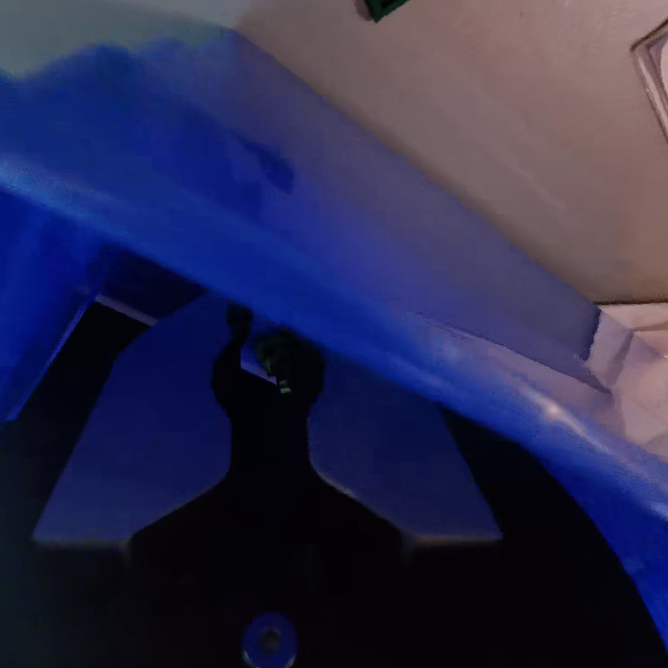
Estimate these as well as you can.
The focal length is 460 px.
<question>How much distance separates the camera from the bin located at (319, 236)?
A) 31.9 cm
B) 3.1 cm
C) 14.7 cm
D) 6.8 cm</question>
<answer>D)</answer>
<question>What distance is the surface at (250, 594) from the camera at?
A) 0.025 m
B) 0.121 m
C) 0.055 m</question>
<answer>C)</answer>
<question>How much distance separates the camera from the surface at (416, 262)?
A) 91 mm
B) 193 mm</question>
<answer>A)</answer>
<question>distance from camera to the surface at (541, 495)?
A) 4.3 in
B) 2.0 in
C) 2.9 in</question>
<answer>C)</answer>
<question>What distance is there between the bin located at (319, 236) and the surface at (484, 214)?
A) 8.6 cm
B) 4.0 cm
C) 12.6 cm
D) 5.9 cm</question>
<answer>A)</answer>
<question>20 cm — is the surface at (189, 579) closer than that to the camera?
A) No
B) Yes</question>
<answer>B)</answer>
